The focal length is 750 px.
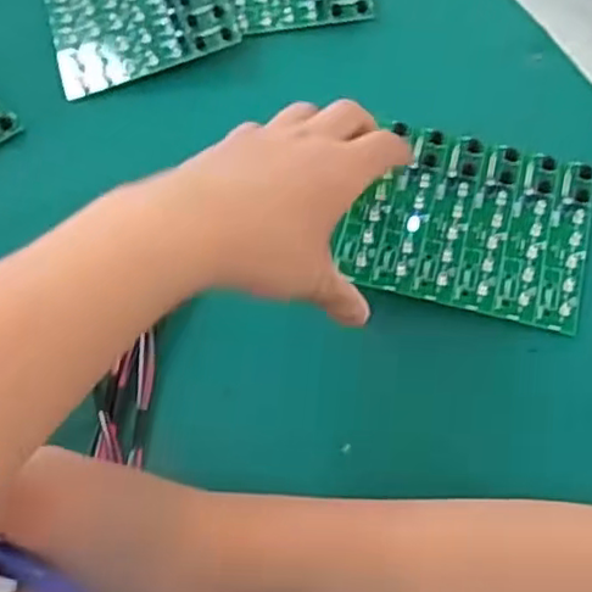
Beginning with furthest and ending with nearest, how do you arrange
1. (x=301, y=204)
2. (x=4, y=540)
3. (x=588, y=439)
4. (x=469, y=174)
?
(x=469, y=174) → (x=588, y=439) → (x=301, y=204) → (x=4, y=540)

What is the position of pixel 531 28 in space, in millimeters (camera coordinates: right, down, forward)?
(161, -182, 516)

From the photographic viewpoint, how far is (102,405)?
1.270 feet

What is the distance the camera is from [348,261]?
42.1 cm

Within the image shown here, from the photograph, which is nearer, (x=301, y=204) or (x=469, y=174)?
(x=301, y=204)

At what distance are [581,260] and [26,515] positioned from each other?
31.1 cm

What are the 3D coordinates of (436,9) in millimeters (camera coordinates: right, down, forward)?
(98, -198, 531)

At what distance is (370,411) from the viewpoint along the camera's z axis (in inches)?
16.08

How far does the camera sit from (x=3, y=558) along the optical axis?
0.287 metres

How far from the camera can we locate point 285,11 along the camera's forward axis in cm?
54.3

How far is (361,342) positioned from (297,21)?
0.251 m

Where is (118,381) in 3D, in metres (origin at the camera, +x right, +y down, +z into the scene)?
(-0.091, 0.045, 0.394)

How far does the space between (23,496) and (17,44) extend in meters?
0.355

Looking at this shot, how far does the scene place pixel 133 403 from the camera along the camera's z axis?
1.280 ft

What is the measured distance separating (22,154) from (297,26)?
7.96 inches

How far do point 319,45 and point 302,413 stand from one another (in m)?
0.264

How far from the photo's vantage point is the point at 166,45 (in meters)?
0.521

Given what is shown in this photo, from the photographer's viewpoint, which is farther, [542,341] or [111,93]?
[111,93]

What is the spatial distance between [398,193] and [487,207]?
2.07 inches

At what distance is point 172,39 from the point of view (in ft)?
1.713

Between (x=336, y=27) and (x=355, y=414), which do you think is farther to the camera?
(x=336, y=27)

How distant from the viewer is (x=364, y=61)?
1.695ft

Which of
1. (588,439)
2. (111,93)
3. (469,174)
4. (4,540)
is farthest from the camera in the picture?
(111,93)
